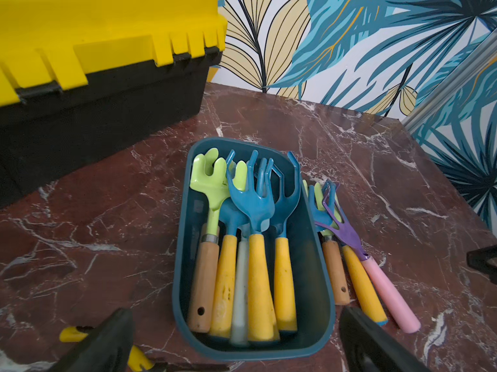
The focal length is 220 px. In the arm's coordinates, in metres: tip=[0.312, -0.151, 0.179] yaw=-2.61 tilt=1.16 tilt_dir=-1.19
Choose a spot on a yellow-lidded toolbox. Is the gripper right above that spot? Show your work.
Yellow-lidded toolbox: at (90, 69)
Where the gripper would land: (193, 343)
Offset right in the picture ≈ -0.131 m
Offset up in the picture ≈ 0.188 m
Picture right, in the arm's axes = (cos(yaw), sin(yaw)) = (cos(-2.61), sin(-2.61)) = (-0.862, -0.507)
Picture up, in the arm's axes = (-sin(yaw), cos(yaw)) = (0.507, -0.862)
Move = offset right × picture right + offset up × picture up = -0.131 × (-0.862, -0.507) + 0.188 × (0.507, -0.862) = (0.208, -0.096) m
Target = tip + move = (0.312, -0.151) + (0.208, -0.096) = (0.520, -0.247) m
Distance to move = √(0.208² + (-0.096)²) = 0.229 m
Lined up (within 0.02 m)? 0.229 ≥ 0.02, so no
